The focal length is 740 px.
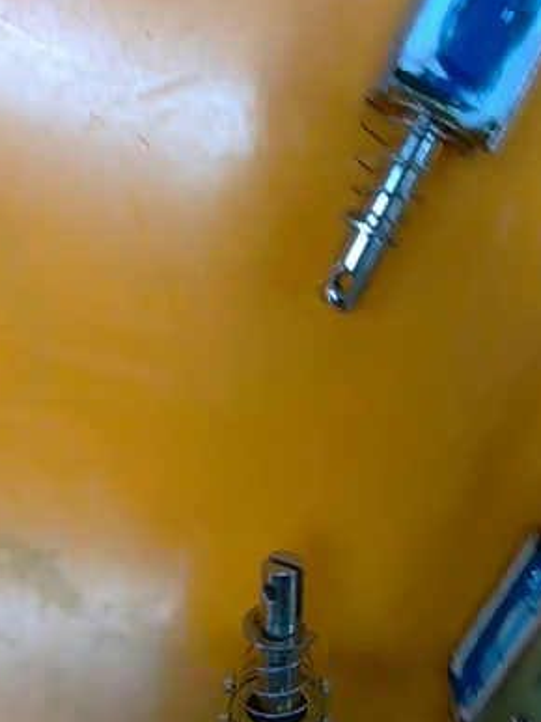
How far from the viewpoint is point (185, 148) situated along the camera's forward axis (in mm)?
95

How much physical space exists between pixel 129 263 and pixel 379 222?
0.111 feet

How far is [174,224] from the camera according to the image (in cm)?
9.7

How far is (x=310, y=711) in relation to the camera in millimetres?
95

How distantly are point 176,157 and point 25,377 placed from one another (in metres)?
0.037

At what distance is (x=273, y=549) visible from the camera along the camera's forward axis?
108 millimetres

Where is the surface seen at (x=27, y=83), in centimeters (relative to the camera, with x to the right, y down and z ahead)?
(-3.0, -3.5, 9.4)

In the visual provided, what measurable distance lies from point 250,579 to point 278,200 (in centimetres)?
5.5

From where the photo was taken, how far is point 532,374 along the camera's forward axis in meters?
0.100

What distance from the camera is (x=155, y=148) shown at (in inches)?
3.74

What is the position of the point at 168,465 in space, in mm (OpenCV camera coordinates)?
(-15, 15, 105)

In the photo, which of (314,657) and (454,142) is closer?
(454,142)

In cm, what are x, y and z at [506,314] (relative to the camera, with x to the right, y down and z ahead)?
(3.2, -0.6, 9.8)

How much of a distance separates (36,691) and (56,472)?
3.9cm

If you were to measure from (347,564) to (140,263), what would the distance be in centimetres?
5.3

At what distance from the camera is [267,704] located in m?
0.094

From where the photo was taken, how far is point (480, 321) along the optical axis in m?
0.098

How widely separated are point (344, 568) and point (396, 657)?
1.8cm

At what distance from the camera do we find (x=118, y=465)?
10.6cm

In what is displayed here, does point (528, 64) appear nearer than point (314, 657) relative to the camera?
Yes
